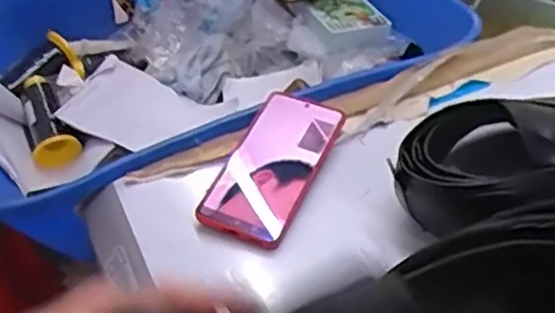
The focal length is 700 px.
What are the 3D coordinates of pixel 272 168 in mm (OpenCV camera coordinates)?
(-5, 10, 637)

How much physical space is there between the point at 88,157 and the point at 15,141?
105 millimetres

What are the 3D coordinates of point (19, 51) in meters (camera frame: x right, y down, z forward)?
(-0.379, -0.154, 1.006)

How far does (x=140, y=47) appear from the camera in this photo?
1027 millimetres

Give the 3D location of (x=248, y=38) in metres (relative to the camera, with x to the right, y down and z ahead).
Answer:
(-0.042, -0.170, 1.006)

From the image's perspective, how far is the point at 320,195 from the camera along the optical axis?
61.9cm

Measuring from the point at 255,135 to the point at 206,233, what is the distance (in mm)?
109

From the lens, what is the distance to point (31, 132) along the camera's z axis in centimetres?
92.9

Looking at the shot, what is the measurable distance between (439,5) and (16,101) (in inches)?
21.90

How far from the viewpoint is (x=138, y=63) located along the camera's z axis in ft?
3.360

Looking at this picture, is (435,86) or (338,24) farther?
(338,24)

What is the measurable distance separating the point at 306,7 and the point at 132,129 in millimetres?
291

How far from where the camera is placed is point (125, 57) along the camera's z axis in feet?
3.391

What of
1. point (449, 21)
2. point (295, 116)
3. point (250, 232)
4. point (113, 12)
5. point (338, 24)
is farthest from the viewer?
point (113, 12)

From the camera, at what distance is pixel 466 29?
0.819 metres

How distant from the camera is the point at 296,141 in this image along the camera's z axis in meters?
0.656

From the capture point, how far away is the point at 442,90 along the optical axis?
28.86 inches

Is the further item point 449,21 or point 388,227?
point 449,21

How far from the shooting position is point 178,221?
2.080ft

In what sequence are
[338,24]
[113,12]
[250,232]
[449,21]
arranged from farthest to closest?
1. [113,12]
2. [338,24]
3. [449,21]
4. [250,232]

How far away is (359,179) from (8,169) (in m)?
0.445

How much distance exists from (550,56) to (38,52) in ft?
2.213

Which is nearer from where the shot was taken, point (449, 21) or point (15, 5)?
point (449, 21)
